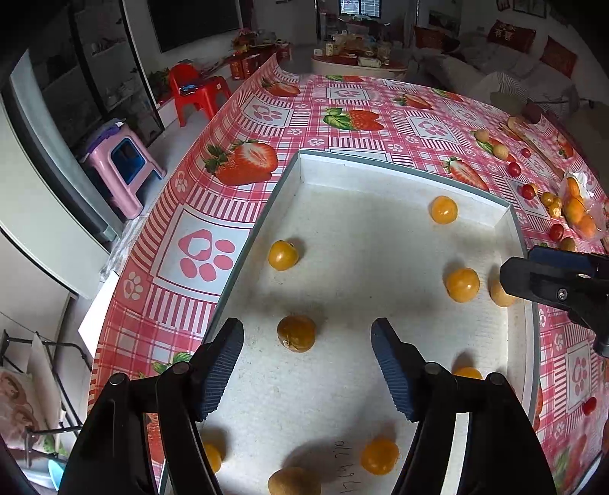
Which of these two is further from the camera: the surface at (429,185), the surface at (259,318)? the surface at (429,185)
I need to know which of the tray located at (380,169) and the dull brownish-orange fruit located at (296,333) is farther from the camera. the tray
Report the depth value at the surface at (237,425). approximately 11.3 centimetres
What distance is there between the surface at (237,425) and the surface at (460,232)? approximately 22.8 centimetres
